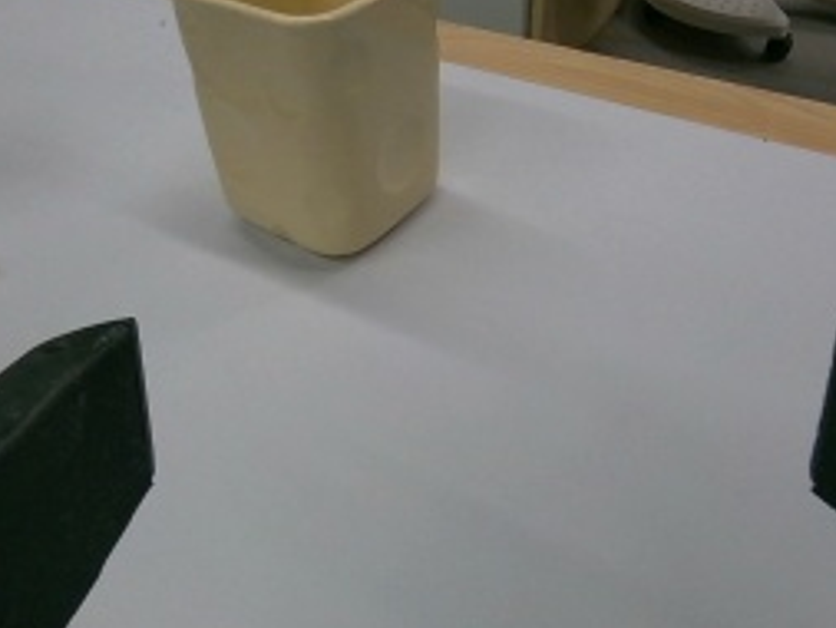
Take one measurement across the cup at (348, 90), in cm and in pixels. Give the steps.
Actual span ≈ 9.5 cm
Edge pixels: (200, 96), (438, 88)
Apparent span = √((438 - 200)² + (96 - 88)²) = 238 px
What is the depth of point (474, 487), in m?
0.229
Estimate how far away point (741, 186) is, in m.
0.342
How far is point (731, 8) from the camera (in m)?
1.701
